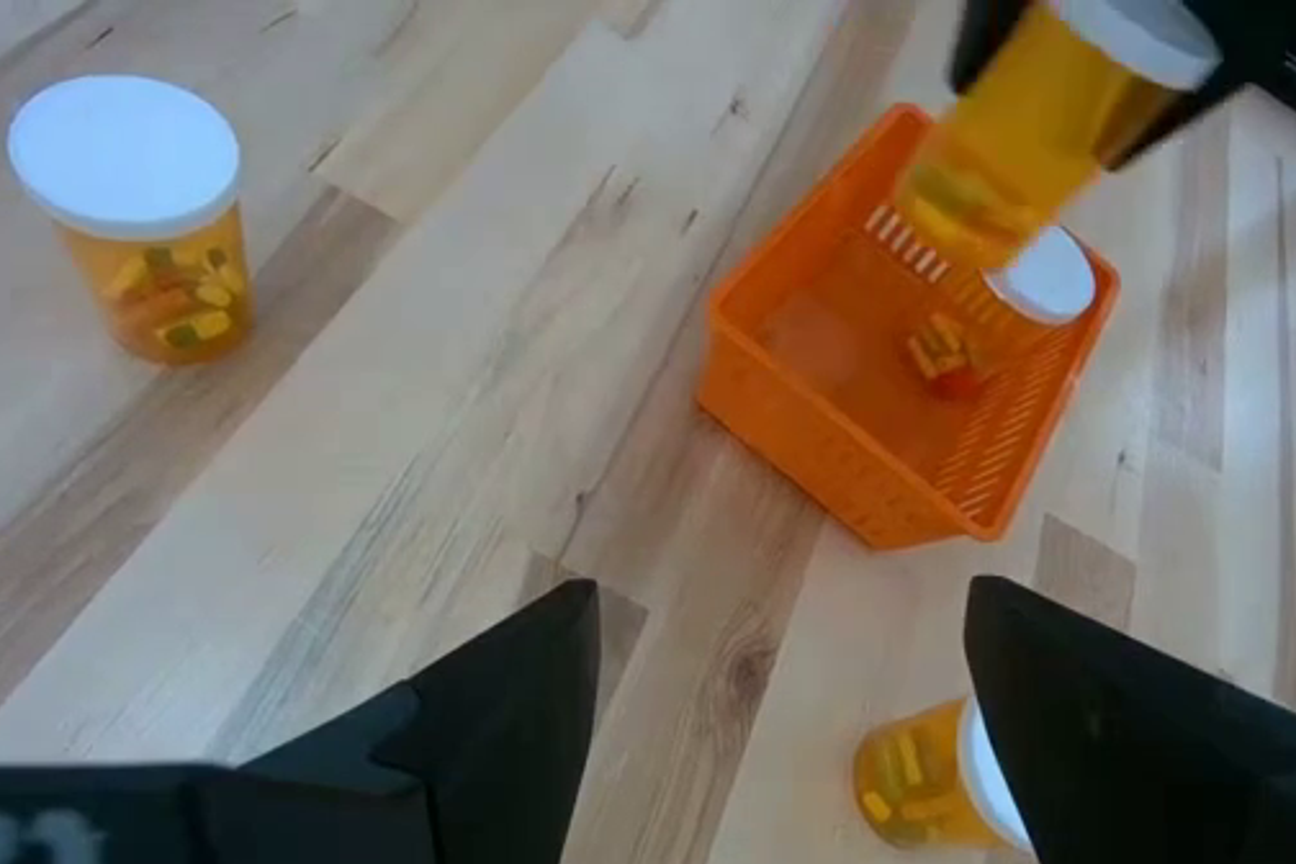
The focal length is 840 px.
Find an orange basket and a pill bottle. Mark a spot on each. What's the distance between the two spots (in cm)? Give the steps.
Orange basket: at (844, 268), depth: about 35.3 cm
Pill bottle: at (124, 153), depth: about 19.0 cm
Offset across the image: about 19.1 cm
Depth offset = 35.3 - 19.0 = 16.3 cm
Total distance = sqrt(offset across the image^2 + depth offset^2) = sqrt(19.1^2 + 16.3^2) = 25.1 cm
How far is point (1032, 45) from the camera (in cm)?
17.6
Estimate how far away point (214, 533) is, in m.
0.225
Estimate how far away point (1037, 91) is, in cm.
18.0
